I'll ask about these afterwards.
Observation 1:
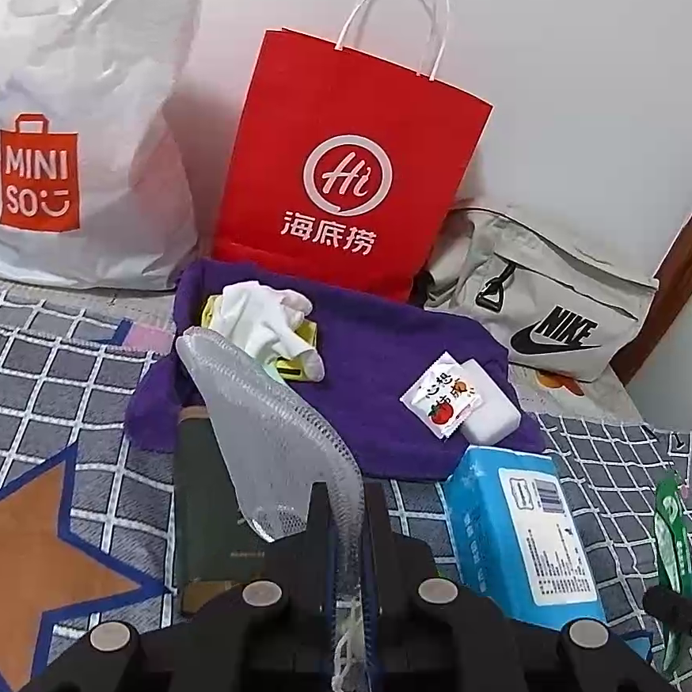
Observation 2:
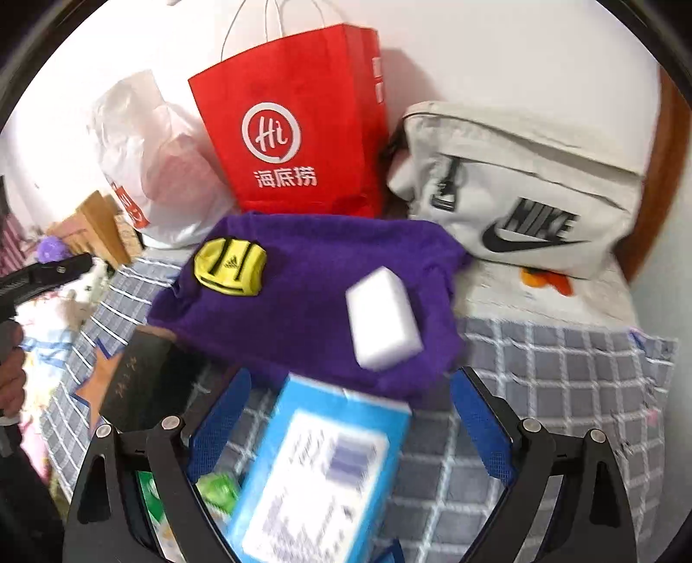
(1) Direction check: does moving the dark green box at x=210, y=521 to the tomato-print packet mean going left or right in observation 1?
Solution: Right
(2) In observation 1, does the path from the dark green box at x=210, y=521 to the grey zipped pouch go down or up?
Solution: Up
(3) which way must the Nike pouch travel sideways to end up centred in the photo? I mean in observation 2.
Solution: Left
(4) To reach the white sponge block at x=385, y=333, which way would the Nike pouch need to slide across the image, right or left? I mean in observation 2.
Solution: Left
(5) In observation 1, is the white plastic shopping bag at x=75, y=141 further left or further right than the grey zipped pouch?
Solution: Left
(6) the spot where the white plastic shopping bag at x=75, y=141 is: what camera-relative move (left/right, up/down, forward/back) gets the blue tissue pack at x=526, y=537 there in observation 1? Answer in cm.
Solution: Left: 33.2 cm; up: 29.2 cm; back: 1.2 cm
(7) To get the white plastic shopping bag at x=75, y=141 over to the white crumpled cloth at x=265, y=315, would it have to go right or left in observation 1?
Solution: Right
